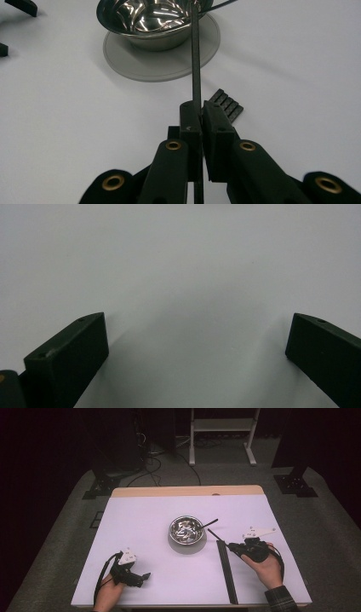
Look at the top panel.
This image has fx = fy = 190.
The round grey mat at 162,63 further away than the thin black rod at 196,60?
yes
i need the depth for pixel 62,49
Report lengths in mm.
Its depth is about 261 mm.
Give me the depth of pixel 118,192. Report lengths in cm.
Somewhere near 5.1 cm.
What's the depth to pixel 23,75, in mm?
I'd say 239 mm.
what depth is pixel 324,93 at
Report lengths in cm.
Maybe 18.9 cm.
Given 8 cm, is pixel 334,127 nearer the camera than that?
no
